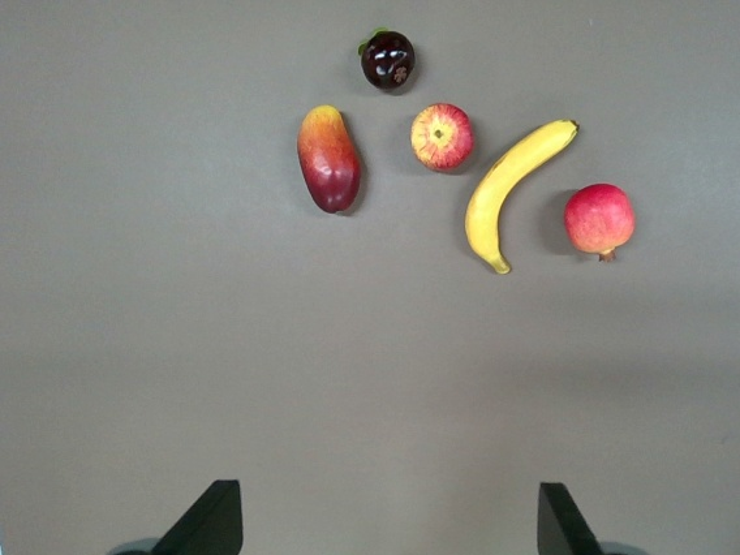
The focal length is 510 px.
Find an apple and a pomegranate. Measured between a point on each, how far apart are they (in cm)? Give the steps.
Apple: at (441, 129), depth ≈ 55.0 cm
Pomegranate: at (597, 211), depth ≈ 54.6 cm
Gap across the image ≈ 19.2 cm
Depth gap = 55.0 - 54.6 = 0.4 cm
Distance = √(gap across the image² + depth gap²) = √(19.2² + 0.4²) = 19.2 cm
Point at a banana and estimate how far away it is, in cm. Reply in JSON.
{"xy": [551, 137], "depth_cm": 56.8}
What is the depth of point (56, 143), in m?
0.647
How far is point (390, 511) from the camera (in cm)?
71.0
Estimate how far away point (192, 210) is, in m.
0.651
